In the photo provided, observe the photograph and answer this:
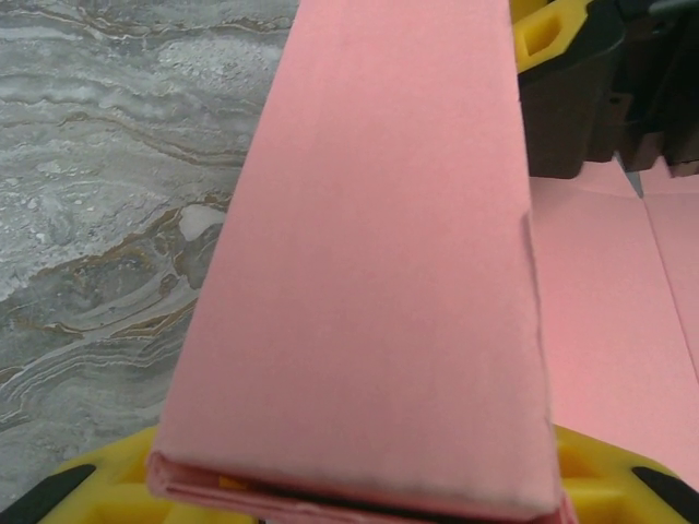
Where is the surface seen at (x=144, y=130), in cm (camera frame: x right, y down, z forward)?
(-10.6, -6.7, 21.5)

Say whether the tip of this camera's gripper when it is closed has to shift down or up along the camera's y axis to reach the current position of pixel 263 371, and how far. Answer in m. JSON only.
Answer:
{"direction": "up", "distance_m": 0.021}

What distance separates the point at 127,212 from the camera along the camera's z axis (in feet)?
0.623

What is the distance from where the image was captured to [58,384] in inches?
5.93

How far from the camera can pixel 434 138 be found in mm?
75

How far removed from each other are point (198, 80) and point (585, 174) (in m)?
0.213

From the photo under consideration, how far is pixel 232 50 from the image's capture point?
0.836 feet

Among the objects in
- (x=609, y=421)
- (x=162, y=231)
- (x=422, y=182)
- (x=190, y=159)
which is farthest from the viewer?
(x=190, y=159)

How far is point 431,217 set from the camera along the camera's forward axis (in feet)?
0.219

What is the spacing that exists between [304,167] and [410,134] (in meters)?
0.020

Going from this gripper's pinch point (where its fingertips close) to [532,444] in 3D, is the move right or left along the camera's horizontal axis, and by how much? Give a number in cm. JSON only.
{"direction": "right", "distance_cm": 2.0}

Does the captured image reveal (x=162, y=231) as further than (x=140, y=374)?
Yes

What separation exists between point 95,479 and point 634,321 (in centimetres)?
19.4

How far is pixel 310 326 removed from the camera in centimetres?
5.9

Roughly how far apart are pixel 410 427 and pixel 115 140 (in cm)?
21.7

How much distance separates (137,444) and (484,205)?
2.71 inches

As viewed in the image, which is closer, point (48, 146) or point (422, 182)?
point (422, 182)

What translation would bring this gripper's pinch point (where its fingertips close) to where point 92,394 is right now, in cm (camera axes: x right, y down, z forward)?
(-9.4, 1.2, 5.7)

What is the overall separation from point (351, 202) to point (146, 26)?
0.262m

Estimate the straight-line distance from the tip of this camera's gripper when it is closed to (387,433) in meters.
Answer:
0.044

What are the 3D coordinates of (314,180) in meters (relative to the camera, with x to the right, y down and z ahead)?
(-0.007, -0.014, 0.071)

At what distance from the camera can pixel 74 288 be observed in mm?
169

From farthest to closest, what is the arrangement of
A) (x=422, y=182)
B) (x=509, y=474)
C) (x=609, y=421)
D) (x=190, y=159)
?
(x=190, y=159), (x=609, y=421), (x=422, y=182), (x=509, y=474)

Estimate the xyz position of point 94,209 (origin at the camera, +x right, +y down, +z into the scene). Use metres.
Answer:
(-0.116, -0.024, 0.188)

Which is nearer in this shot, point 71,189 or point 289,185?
point 289,185

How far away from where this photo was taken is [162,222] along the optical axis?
189 mm

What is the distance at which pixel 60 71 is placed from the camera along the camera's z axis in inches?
9.00
